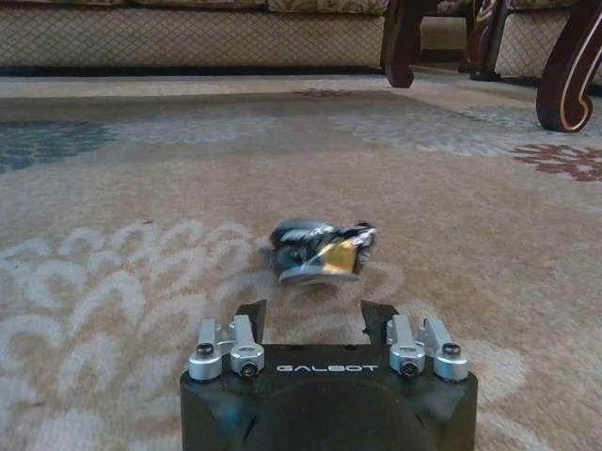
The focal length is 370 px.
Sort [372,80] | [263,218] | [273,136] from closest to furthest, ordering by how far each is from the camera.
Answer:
[263,218] → [273,136] → [372,80]

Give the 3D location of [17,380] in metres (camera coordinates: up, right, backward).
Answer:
(-0.081, -0.149, -0.195)

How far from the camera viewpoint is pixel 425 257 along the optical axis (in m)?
0.309

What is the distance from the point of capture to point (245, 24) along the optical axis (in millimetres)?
1595

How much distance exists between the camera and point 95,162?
526mm

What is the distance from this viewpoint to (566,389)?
0.638 feet

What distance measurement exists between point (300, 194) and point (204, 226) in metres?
0.126

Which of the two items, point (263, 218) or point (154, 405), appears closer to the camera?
point (154, 405)

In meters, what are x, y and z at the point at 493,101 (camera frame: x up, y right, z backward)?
(0.368, 0.571, -1.064)

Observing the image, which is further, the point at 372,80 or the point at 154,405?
the point at 372,80

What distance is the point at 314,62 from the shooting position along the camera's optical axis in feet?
5.702

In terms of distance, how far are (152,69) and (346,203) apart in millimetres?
1579

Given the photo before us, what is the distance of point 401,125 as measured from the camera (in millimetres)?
758

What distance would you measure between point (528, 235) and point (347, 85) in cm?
117.3

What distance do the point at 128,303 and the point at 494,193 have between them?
0.409m

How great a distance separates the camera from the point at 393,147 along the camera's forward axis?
609 millimetres

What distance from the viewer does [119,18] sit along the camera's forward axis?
4.916ft

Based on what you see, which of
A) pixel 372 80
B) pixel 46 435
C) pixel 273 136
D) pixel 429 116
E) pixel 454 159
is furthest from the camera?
pixel 372 80

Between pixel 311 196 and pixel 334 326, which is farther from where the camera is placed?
pixel 311 196

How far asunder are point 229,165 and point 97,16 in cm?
142.5

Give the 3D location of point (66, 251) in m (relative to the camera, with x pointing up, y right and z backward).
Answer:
(-0.019, -0.195, -0.310)

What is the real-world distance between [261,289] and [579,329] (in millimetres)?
211

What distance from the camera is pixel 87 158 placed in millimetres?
544
